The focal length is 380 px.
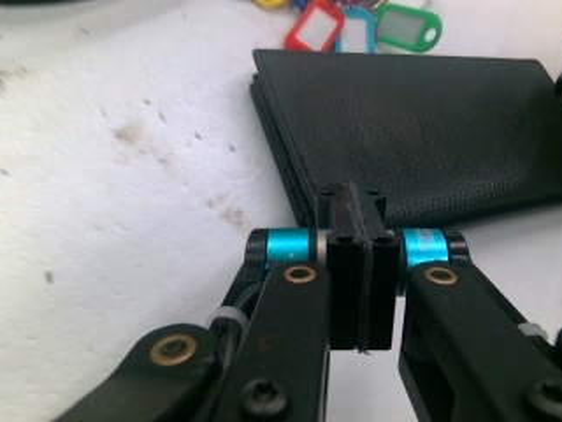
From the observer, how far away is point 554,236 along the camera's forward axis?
173 millimetres

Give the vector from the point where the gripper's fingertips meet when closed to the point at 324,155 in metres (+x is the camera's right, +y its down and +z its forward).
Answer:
(-0.004, -0.028, 0.026)

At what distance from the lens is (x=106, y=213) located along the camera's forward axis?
13.3 centimetres

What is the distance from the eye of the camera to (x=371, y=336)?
0.268 feet

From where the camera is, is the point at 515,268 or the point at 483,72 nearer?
the point at 515,268

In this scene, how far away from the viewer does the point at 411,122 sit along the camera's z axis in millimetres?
163

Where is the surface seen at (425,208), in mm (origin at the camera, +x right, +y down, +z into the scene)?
(53, -1, 136)

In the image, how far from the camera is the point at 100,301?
118 mm

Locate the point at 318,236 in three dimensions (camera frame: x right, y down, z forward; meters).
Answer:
(0.008, 0.006, 0.083)

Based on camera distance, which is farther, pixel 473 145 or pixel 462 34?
pixel 462 34

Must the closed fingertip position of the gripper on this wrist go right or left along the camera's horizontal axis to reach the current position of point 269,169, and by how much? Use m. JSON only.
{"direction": "left", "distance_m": 0.024}

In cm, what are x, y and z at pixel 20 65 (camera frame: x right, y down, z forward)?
(-10.0, -5.6, 15.6)

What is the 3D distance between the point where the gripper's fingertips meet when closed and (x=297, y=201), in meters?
0.031

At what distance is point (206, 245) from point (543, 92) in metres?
0.203

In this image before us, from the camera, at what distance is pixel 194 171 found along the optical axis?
148 mm

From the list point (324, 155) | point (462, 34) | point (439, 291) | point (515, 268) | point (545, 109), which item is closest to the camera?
point (439, 291)

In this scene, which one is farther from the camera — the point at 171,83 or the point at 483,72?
the point at 483,72

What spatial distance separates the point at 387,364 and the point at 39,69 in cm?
17.1

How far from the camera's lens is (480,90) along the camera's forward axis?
18.6 cm

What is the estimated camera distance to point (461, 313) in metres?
0.058

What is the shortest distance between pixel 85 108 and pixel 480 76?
0.615ft

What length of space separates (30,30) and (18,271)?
107 millimetres

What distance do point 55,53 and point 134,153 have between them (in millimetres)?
59

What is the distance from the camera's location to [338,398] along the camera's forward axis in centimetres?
11.7

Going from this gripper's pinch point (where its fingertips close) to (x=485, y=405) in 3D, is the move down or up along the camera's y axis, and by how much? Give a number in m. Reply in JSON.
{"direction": "down", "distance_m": 0.016}

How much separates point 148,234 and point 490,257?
0.456 ft

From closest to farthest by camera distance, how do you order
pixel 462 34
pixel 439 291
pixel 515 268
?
pixel 439 291
pixel 515 268
pixel 462 34
